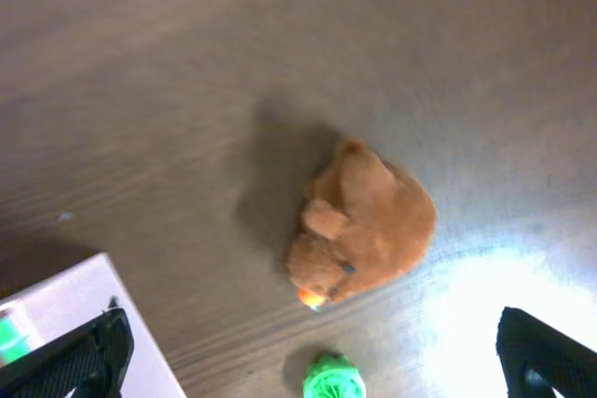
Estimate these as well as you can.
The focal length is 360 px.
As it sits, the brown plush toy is 79 mm tall.
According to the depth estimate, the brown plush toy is 223 mm from the camera.
